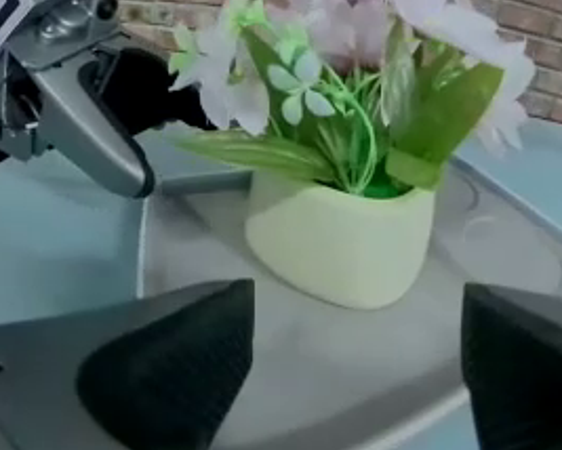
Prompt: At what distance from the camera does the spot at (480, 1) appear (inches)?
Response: 16.0

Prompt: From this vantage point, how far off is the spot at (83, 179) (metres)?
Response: 0.311

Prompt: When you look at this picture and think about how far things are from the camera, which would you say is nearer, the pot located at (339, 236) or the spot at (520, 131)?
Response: pot located at (339, 236)

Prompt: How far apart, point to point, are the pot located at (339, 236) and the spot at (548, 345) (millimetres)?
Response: 128

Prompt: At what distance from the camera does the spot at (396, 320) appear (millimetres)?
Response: 191

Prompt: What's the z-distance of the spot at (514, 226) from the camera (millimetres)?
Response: 237

